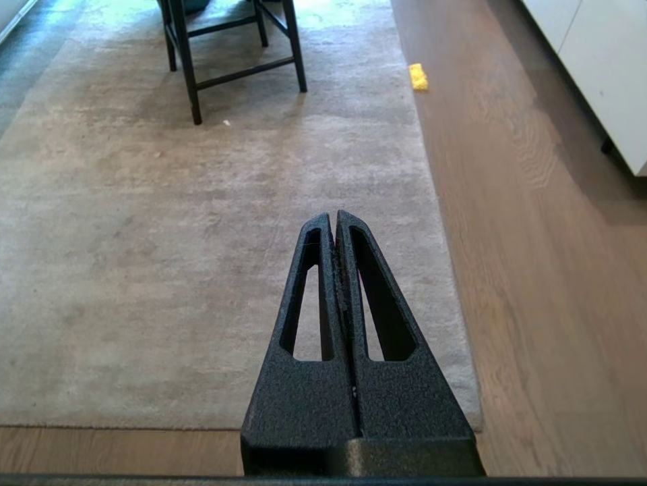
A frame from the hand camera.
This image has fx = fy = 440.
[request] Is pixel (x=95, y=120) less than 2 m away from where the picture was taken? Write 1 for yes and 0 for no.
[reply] 1
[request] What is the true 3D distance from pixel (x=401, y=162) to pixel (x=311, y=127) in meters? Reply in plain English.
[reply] Somewhere around 0.32 m.
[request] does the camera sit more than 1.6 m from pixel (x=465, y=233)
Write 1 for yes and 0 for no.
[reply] 0
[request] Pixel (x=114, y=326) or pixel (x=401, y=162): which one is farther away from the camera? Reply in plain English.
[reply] Pixel (x=401, y=162) is further away.
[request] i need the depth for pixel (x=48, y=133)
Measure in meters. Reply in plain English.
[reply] I'd say 1.44 m.
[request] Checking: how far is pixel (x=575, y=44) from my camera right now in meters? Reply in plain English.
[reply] Approximately 1.41 m.
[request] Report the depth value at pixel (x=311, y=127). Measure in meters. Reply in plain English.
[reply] Looks like 1.44 m.
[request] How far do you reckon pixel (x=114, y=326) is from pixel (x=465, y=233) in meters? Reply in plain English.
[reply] Around 0.91 m, point to point.
